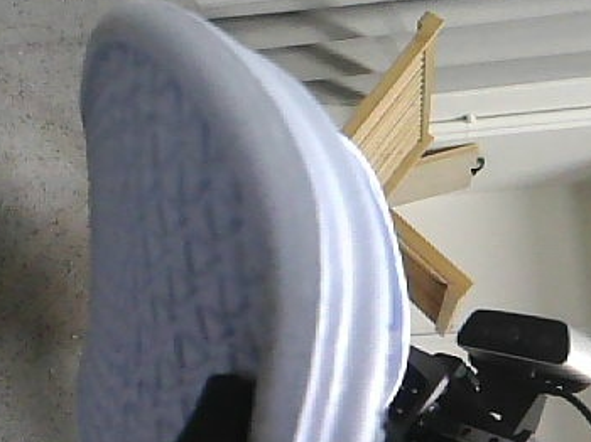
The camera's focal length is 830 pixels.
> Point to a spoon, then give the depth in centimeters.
spoon not visible
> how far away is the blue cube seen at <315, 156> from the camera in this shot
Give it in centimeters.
blue cube not visible
> Do you see a slipper anywhere? Return a boolean.
true
